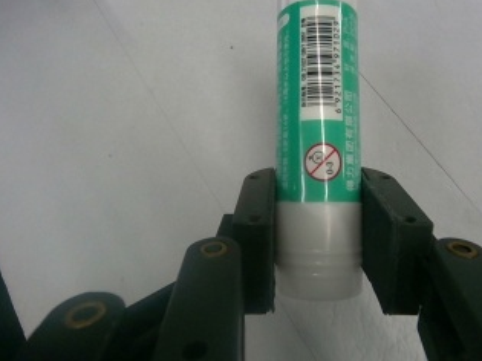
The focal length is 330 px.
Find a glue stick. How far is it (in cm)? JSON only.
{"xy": [317, 135], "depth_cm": 7.6}
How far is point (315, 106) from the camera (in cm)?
7.6
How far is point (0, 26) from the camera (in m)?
0.195
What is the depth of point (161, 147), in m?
0.164
